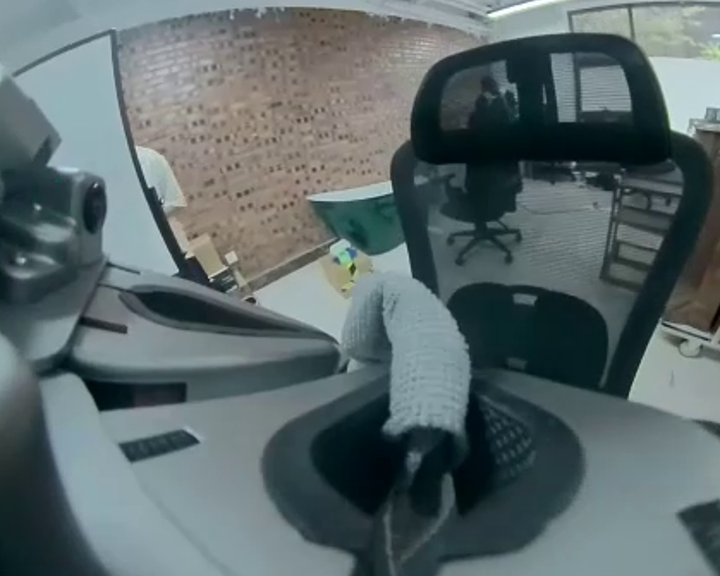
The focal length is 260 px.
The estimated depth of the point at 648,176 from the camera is 17.0 cm.
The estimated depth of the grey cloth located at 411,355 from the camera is 8.9 cm.
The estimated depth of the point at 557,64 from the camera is 17.1 cm.
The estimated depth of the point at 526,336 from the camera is 41.0 cm.
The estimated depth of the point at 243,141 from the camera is 189.2 cm.
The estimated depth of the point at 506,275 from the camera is 38.6 cm.
